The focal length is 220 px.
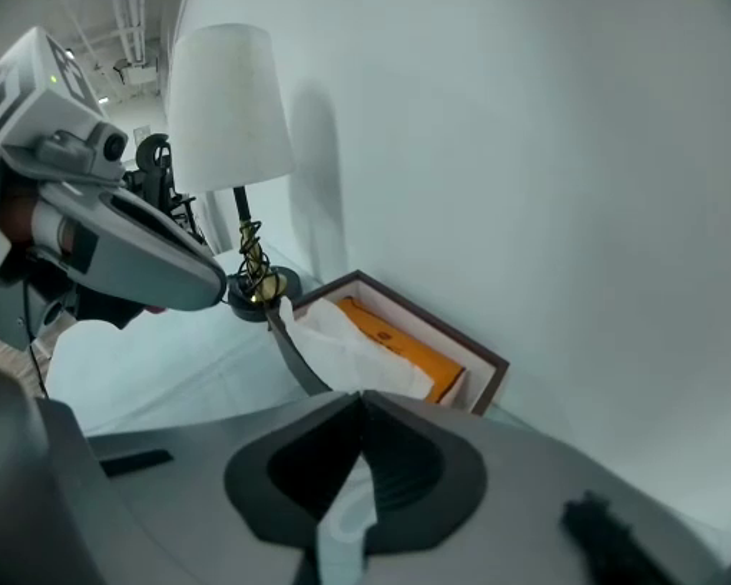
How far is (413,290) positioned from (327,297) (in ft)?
0.326

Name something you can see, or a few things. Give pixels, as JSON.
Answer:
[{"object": "tissue", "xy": [360, 354]}]

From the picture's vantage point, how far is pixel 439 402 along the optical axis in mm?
164

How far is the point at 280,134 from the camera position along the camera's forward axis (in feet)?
0.640

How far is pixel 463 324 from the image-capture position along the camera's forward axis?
21.7cm

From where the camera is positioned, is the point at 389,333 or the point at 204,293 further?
the point at 389,333

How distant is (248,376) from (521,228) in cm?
32.7

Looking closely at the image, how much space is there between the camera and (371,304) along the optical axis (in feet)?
0.837

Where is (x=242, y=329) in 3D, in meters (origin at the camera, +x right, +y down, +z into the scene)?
(-0.190, 0.058, 0.309)

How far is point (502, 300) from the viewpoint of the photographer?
0.176 meters

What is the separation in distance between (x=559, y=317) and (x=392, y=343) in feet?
0.479

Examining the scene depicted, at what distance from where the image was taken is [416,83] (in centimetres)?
13.9

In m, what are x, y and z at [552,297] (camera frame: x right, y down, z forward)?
(0.149, 0.006, 0.142)

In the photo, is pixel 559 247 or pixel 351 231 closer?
pixel 559 247

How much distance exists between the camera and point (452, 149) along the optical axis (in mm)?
150

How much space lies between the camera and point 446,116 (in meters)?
0.139

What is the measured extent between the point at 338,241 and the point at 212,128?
0.212 m

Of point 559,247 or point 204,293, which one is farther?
point 559,247
